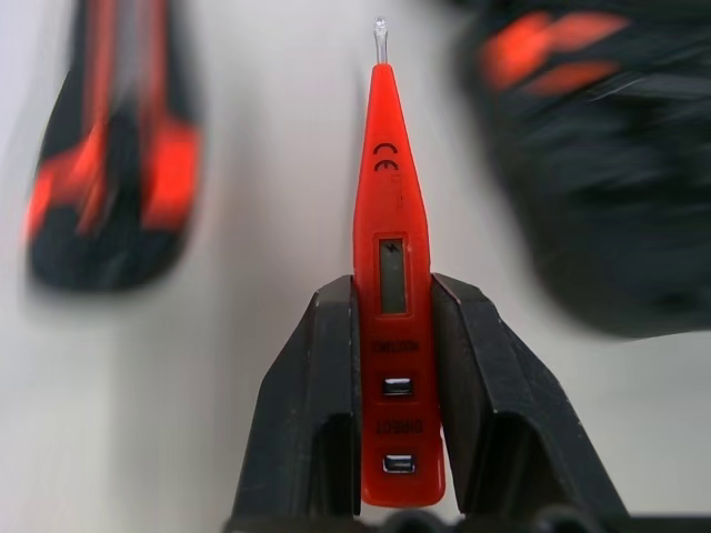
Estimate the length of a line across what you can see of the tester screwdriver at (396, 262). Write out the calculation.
Physical size: about 1.5 cm
Edge pixels: (355, 264), (429, 261)
Apparent size = sqrt((429 - 355)^2 + (264 - 261)^2) = 74 px
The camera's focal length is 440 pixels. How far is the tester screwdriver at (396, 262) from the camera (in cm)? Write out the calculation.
Distance from the camera = focal length * physical size / apparent size = 440 * 1.5 / 74 = 8.9 cm
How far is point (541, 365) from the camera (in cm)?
6.7
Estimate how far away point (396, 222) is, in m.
0.092
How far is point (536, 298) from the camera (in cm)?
12.8
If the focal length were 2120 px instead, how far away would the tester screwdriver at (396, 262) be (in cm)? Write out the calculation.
Distance from the camera = focal length * physical size / apparent size = 2120 * 1.5 / 74 = 43.0 cm
